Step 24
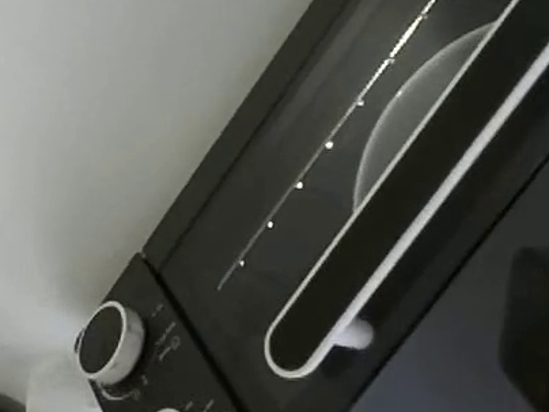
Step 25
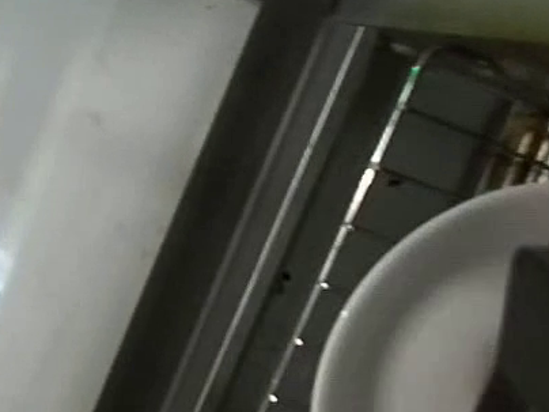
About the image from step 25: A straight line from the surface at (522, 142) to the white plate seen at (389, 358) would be 122 millimeters long.
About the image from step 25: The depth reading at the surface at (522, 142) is 460 millimeters.
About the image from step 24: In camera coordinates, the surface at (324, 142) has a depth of 508 millimeters.
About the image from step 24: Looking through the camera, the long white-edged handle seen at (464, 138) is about 376 millimeters away.
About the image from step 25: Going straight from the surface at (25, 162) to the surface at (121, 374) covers 109 millimeters.
